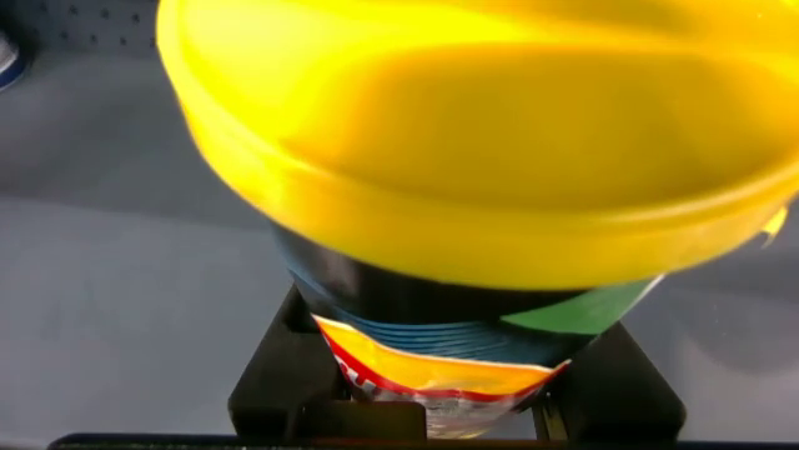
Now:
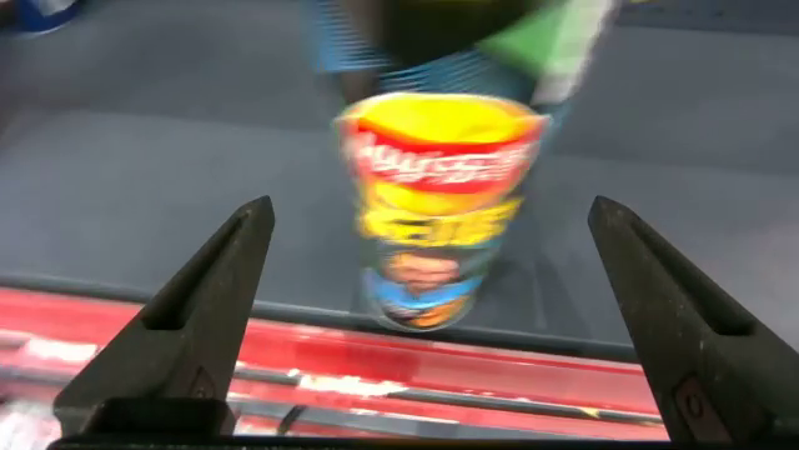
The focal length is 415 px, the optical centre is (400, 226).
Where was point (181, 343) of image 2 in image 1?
on the gripper
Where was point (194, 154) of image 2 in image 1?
[144, 260]
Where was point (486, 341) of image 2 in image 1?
out of view
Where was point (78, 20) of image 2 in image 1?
[20, 82]
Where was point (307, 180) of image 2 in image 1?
[275, 296]
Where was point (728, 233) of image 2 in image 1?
[738, 368]
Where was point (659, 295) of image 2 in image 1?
on the gripper
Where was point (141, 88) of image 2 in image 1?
[90, 171]
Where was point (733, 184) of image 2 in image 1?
[739, 306]
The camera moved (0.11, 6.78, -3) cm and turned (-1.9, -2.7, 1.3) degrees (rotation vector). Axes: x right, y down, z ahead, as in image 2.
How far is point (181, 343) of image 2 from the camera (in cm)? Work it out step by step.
Match in image 1: it moves with the camera, so can't triangulate
Depth ~ 7.4 cm
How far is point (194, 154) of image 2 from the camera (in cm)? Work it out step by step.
Match in image 1: (144, 260)
Lens distortion: small
Without the rotation = (144, 260) rotated by (1.9, 2.7, -1.3) degrees = (171, 251)
Disparity in y = 251 - 154 = 97 px
Pixels from centre = 251 - 226 = 25 px
Depth = (focal length * move down - pixels from centre * move ahead) / disparity = (415 * 6.78 - 25 * (-3)) / 97 = (2813.7 - (-75)) / 97 = 2888.7 / 97 = 29.8 cm
